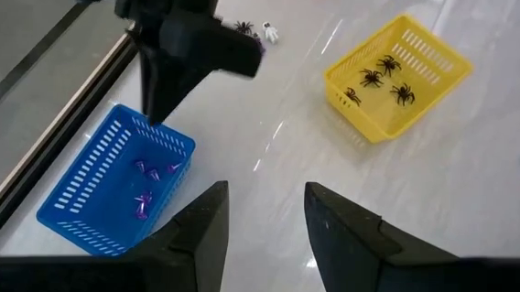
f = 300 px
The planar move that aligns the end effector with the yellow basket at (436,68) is 25 centimetres to the right and 2 centimetres up.
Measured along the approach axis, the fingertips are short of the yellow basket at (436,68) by 30 centimetres.
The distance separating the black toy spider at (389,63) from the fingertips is 39 centimetres.
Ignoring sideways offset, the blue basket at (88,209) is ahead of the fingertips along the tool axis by 21 centimetres.
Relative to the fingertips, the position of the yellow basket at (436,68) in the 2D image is higher.
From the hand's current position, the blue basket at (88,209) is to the left.
